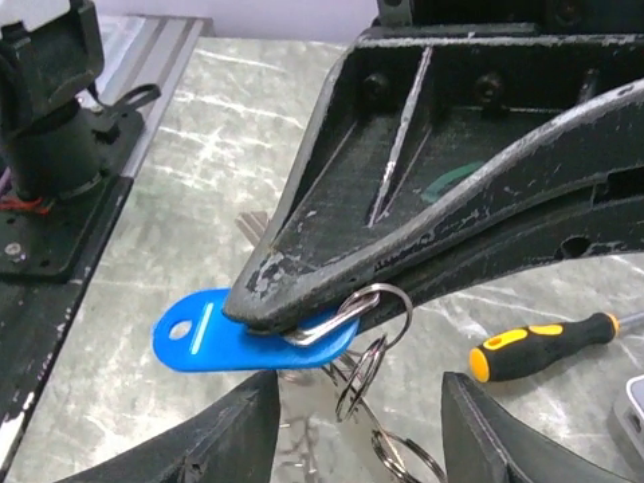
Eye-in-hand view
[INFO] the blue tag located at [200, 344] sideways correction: 34 millimetres left
